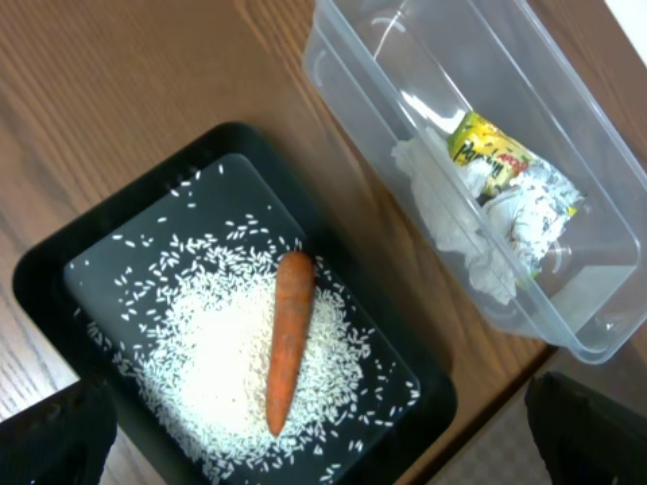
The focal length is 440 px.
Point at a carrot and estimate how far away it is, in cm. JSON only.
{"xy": [295, 274], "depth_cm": 31.2}
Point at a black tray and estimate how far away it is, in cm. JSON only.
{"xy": [47, 287], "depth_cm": 29.2}
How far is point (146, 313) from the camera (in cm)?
30.9
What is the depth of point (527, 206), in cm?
35.1
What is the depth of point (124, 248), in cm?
30.9
